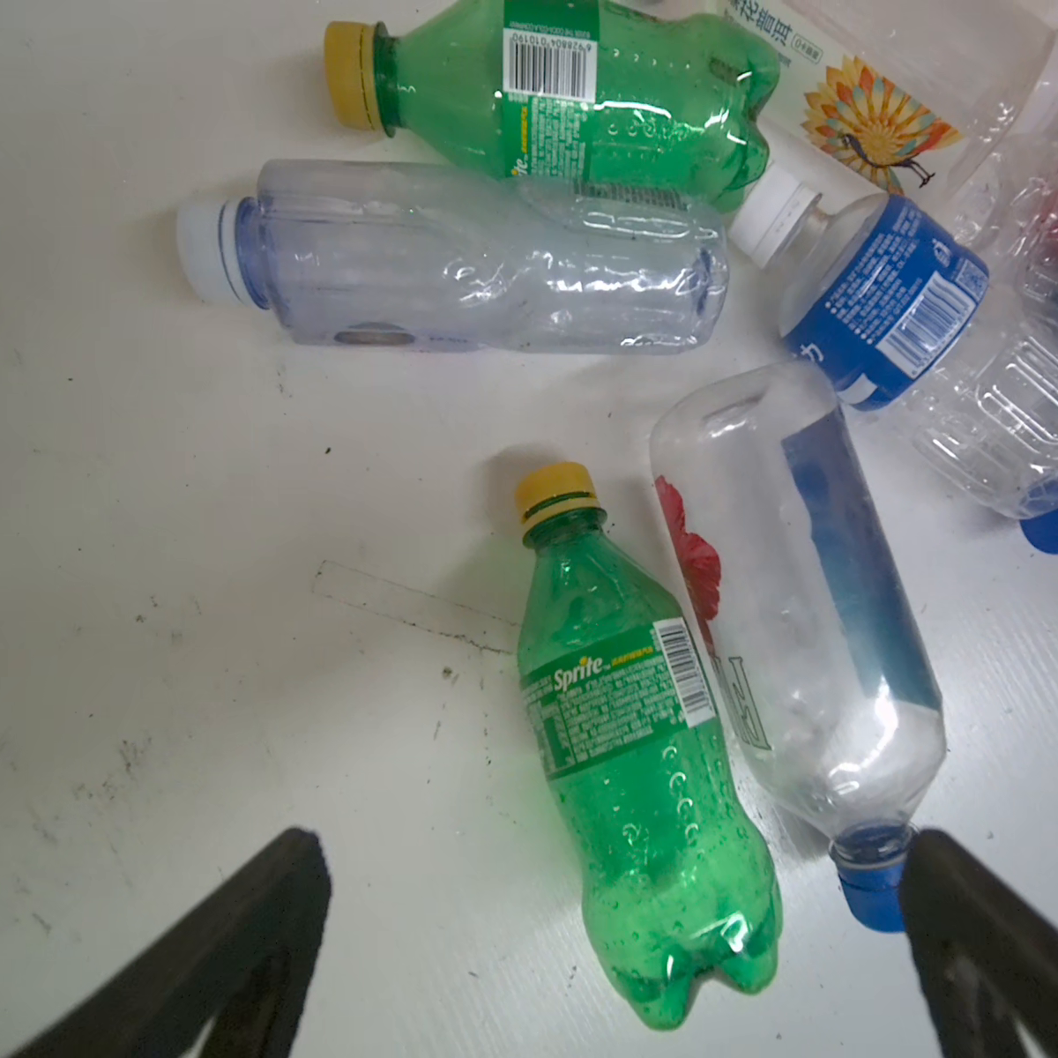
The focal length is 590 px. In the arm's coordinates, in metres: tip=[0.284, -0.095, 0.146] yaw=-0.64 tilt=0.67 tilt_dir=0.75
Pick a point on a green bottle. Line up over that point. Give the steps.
Green bottle: pixel (632, 778)
Going straight down, the gripper lands at: (571, 770)
Error right in the picture ≈ 0.017 m
Error up in the picture ≈ -0.001 m
Picture right, in the arm's axes = (cos(yaw), sin(yaw)) = (cos(-0.64), sin(-0.64)) = (0.802, -0.597)
Picture up, in the arm's axes = (-sin(yaw), cos(yaw)) = (0.597, 0.802)
Move = error right × picture right + error up × picture up = 0.017 × (0.802, -0.597) + (-0.001) × (0.597, 0.802) = (0.013, -0.011) m
New position = tip + move = (0.284, -0.095) + (0.013, -0.011) = (0.297, -0.106) m
Length of the move = √(0.013² + (-0.011)²) = 0.017 m
Lined up before the move (within 0.02 m)? 0.017 < 0.02, so yes
